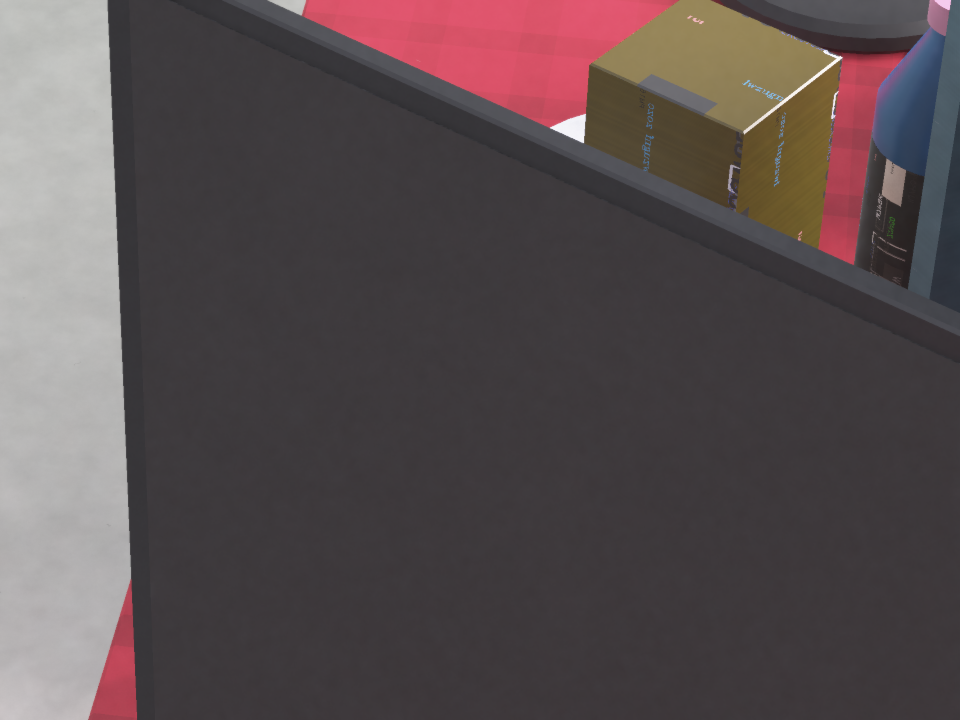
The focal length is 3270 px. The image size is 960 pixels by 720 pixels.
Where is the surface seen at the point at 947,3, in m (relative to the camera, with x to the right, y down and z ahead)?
(0.196, -0.150, 1.374)

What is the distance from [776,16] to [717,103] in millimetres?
403

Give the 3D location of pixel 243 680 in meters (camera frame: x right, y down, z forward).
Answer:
(-0.078, 0.106, 1.085)

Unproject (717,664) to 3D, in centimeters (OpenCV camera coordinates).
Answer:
(6.8, 8.7, 93.3)

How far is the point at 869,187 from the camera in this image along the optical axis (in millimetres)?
1434

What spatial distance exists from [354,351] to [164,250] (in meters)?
0.07

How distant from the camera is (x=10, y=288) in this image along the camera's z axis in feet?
9.88

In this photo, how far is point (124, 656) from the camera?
131.1 cm

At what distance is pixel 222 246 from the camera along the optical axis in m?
0.98

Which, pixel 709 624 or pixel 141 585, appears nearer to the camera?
pixel 709 624

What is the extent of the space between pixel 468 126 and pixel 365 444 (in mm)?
134

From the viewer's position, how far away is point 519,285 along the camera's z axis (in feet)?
2.97

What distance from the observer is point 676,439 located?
0.90 m

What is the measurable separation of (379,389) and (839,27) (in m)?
0.75

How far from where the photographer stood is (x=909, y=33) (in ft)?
5.46

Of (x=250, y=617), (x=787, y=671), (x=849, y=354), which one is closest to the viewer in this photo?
(x=849, y=354)

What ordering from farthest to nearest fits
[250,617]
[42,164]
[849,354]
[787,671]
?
1. [42,164]
2. [250,617]
3. [787,671]
4. [849,354]

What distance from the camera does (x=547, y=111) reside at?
1623mm

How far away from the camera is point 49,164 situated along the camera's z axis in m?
3.17

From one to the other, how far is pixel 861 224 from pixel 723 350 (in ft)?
1.96

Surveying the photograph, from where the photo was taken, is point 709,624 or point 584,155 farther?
point 709,624

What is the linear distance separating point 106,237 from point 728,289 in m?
2.26
